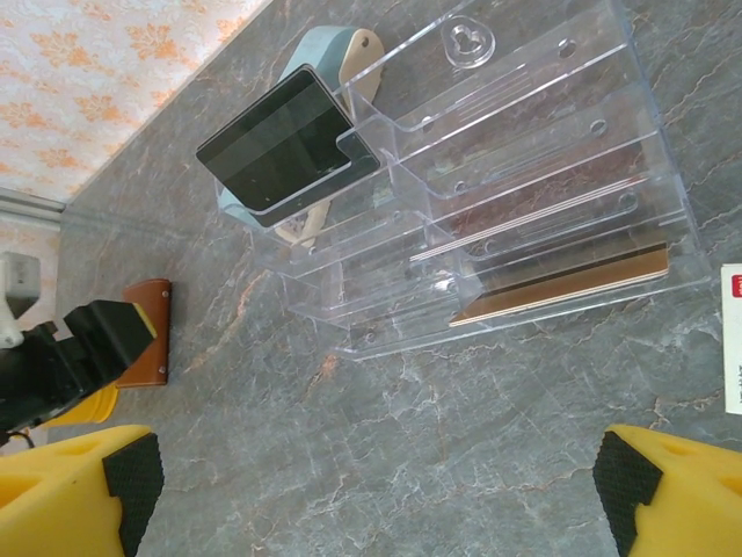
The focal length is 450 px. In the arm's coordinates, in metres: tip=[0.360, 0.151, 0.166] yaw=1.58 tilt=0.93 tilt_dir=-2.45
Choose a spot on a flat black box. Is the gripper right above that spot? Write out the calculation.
Flat black box: at (284, 144)
Spot straight below the gripper: (588, 404)
Gap right in the image ~ -0.096 m
Gap up in the image ~ 0.121 m
Image right, in the arm's axes = (cos(yaw), sin(yaw)) = (cos(1.58), sin(1.58)) = (-0.009, 1.000)
Image up, in the arm's axes = (-sin(yaw), cos(yaw)) = (-1.000, -0.009)
Move = gap right * image right + gap up * image up = -0.096 * (-0.009, 1.000) + 0.121 * (-1.000, -0.009) = (-0.120, -0.097) m
Goal = tip + move = (0.360, 0.151) + (-0.120, -0.097) = (0.240, 0.054) m
Distance to move = sqrt((-0.120)**2 + (-0.097)**2) = 0.154 m
Lined up (within 0.02 m)? 0.154 >= 0.02, so no
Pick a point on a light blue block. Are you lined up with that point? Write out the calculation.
Light blue block: at (307, 52)
Spot straight below the gripper: (588, 404)
Gap right in the image ~ -0.133 m
Gap up in the image ~ 0.216 m
Image right, in the arm's axes = (cos(yaw), sin(yaw)) = (cos(1.58), sin(1.58)) = (-0.009, 1.000)
Image up, in the arm's axes = (-sin(yaw), cos(yaw)) = (-1.000, -0.009)
Move = gap right * image right + gap up * image up = -0.133 * (-0.009, 1.000) + 0.216 * (-1.000, -0.009) = (-0.215, -0.135) m
Goal = tip + move = (0.360, 0.151) + (-0.215, -0.135) = (0.145, 0.016) m
Distance to move = sqrt((-0.215)**2 + (-0.135)**2) = 0.254 m
Lined up (within 0.02 m)? 0.254 >= 0.02, so no
